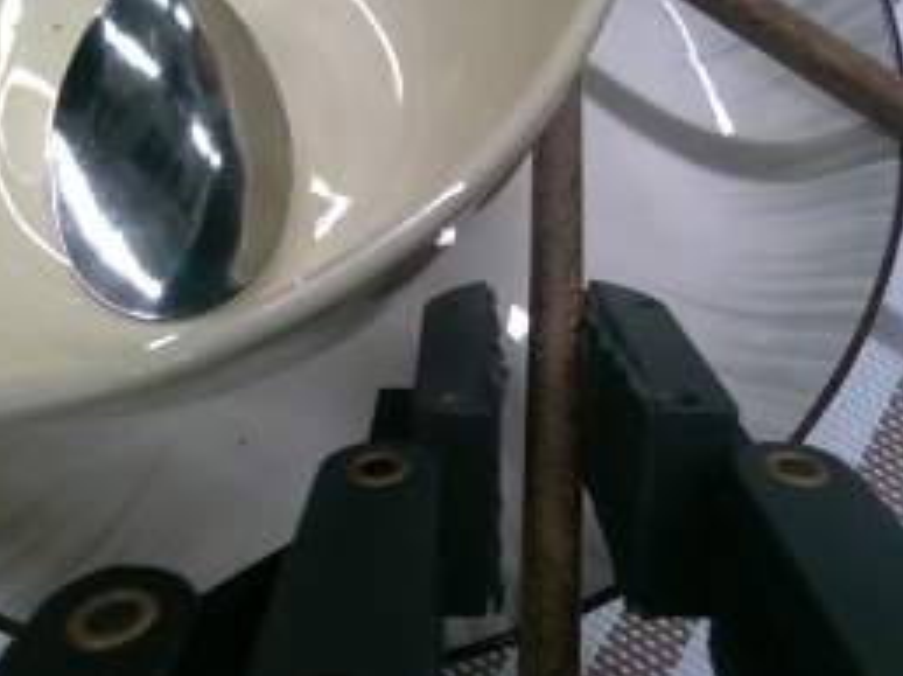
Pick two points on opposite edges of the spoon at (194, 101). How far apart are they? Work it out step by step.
Actual size ~ 3.0 cm
Endpoints: (57, 101), (281, 101)
Size in the image = 281 - 57 = 224 px
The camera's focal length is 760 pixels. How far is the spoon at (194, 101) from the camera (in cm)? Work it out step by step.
Distance from the camera = focal length * actual size / size in the image = 760 * 3.0 / 224 = 10.2 cm
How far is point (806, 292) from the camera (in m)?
0.115
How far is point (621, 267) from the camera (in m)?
0.130
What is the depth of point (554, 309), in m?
0.096
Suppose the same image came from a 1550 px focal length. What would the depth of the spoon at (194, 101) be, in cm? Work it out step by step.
Distance from the camera = focal length * actual size / size in the image = 1550 * 3.0 / 224 = 20.8 cm
